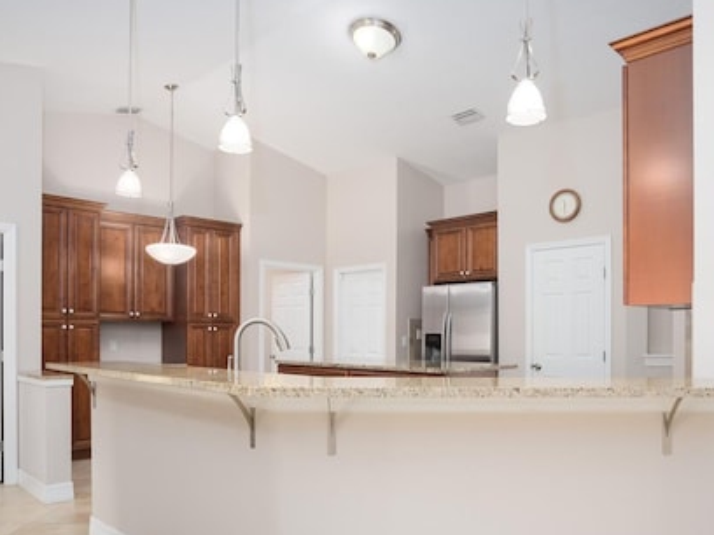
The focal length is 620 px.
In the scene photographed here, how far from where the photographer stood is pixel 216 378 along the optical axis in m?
2.12

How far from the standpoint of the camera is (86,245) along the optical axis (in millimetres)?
5522

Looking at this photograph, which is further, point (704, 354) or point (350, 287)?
point (350, 287)

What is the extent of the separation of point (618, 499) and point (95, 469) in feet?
8.61

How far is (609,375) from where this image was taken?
490cm

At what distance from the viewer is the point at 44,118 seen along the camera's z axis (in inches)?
232

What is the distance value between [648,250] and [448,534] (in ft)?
4.43

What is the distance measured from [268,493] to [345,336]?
16.0 feet

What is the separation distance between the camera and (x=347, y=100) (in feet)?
18.6

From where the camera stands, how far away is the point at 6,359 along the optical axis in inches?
184

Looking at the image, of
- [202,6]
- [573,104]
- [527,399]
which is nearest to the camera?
[527,399]

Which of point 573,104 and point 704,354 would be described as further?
point 573,104

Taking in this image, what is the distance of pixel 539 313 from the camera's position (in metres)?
5.33

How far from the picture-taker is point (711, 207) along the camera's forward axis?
2.13 m

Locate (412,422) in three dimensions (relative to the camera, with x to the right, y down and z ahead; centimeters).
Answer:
(18, 51, 201)

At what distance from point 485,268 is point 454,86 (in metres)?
1.77

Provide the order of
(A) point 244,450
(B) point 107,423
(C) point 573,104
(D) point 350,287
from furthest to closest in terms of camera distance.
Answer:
(D) point 350,287
(C) point 573,104
(B) point 107,423
(A) point 244,450

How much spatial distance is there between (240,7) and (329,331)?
3.69 m

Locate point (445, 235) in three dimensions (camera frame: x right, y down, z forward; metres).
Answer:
(0.92, -0.33, 6.40)

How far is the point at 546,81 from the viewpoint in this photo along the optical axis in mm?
4783

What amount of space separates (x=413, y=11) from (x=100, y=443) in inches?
134

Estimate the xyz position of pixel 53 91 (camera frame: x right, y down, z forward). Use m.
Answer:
(-2.59, -1.49, 5.50)

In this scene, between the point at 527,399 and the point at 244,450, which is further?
the point at 244,450
